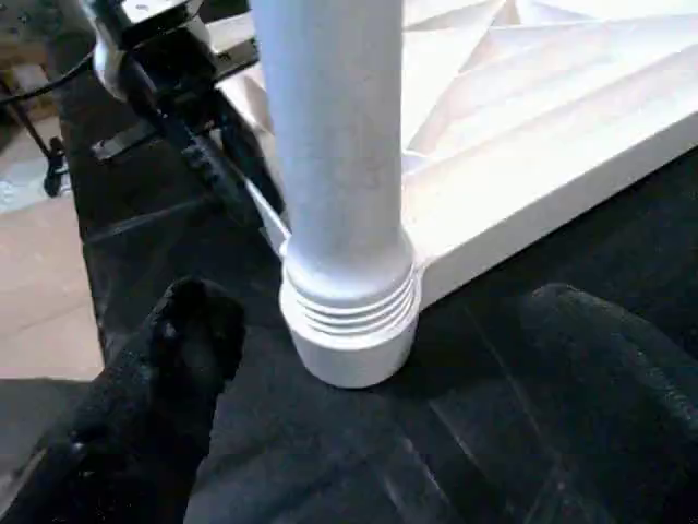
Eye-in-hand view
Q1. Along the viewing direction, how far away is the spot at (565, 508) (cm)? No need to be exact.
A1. 15 centimetres

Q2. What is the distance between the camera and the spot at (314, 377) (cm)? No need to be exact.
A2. 19 centimetres

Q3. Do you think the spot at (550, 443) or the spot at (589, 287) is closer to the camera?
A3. The spot at (550, 443)

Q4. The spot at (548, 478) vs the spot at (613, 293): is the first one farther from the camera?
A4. No

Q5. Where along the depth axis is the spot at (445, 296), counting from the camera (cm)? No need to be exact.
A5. 21 centimetres

